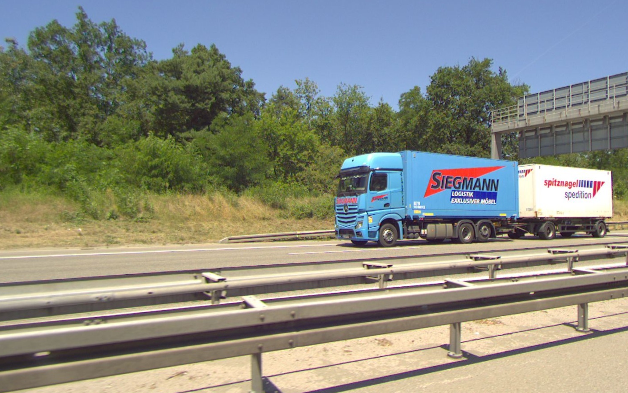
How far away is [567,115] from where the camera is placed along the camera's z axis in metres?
28.7

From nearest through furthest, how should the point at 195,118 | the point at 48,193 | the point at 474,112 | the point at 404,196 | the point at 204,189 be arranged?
the point at 48,193, the point at 404,196, the point at 204,189, the point at 195,118, the point at 474,112

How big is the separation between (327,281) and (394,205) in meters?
13.9

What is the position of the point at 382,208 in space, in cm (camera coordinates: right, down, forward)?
(300, 48, 1893)

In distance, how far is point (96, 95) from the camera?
37.6 meters

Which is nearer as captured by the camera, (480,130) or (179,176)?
(179,176)

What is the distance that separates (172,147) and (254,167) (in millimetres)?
9152

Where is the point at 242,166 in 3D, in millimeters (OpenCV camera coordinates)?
(-5319, -2145, 33277)

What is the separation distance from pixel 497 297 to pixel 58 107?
38885 mm

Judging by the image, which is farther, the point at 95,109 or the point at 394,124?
the point at 394,124

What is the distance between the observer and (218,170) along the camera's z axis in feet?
109

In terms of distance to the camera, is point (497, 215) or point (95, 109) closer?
point (497, 215)

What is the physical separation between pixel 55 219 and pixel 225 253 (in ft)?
23.5

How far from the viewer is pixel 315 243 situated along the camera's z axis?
730 inches

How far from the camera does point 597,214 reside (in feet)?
88.7

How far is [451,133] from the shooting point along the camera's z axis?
51.5 m

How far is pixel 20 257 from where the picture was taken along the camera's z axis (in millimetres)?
6613

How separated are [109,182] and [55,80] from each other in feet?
59.0

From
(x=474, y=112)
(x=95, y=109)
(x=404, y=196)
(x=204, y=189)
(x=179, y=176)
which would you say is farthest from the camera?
(x=474, y=112)

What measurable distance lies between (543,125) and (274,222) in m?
20.8

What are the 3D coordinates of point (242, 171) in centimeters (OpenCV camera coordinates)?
(-542, -186, 3397)

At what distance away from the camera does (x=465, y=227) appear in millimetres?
20751

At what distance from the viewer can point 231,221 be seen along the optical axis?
2440 centimetres
